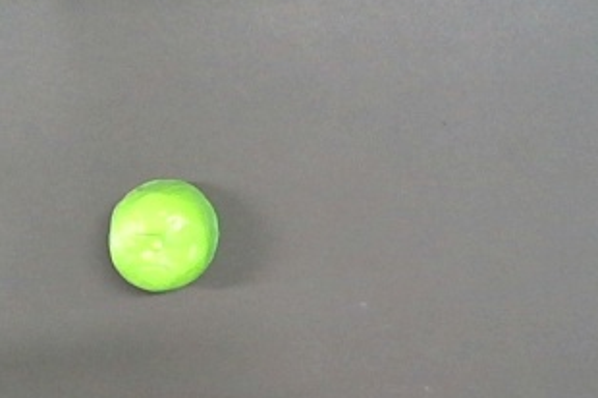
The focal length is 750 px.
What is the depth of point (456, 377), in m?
0.593
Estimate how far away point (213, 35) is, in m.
0.523
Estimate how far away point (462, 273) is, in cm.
57.0
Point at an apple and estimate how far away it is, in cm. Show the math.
Position in the image: (164, 238)
Edges: (163, 180), (163, 292)
Size in pixels = 292 - 180 = 112 px
True size ≈ 7.5 cm
Depth = focal length * true size / size in pixels = 750 * 7.5 / 112 = 50.2 cm
